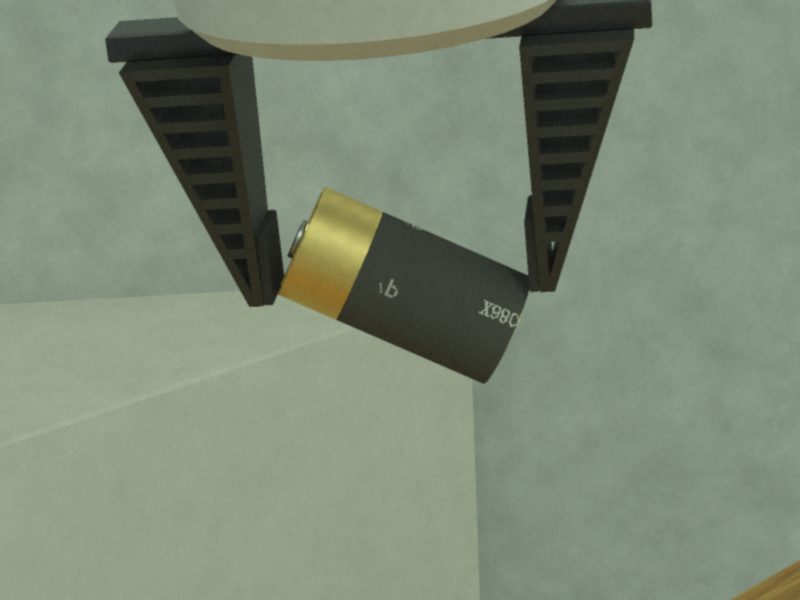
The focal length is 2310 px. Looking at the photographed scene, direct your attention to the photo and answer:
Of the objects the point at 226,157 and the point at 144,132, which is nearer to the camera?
the point at 226,157

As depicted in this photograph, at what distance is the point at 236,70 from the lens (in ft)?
1.597

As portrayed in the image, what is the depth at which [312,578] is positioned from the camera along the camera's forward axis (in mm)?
2598

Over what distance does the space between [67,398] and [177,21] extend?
6.216 ft

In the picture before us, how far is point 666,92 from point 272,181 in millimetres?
484

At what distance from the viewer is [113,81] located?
2.715 metres

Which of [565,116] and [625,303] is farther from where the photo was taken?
[625,303]

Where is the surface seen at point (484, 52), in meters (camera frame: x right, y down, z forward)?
(0.100, -0.294, 2.739)

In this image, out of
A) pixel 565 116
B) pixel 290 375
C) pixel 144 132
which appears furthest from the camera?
pixel 144 132

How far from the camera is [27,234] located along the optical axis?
2.750 m

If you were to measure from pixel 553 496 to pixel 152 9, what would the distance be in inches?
30.61

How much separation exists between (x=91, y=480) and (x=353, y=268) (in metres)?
1.853

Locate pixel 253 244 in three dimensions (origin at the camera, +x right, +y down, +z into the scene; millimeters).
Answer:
(-32, -12, 497)

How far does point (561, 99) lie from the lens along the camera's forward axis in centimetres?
47.6

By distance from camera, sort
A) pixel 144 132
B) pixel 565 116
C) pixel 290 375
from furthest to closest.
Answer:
pixel 144 132
pixel 290 375
pixel 565 116

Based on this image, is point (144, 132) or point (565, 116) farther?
point (144, 132)

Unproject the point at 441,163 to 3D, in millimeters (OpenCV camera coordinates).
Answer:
(50, -164, 2767)

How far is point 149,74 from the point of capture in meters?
0.481

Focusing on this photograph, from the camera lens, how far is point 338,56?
0.450 metres

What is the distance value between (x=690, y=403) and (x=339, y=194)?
239.3 centimetres

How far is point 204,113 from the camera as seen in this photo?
490 mm

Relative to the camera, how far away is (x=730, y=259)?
2822 millimetres
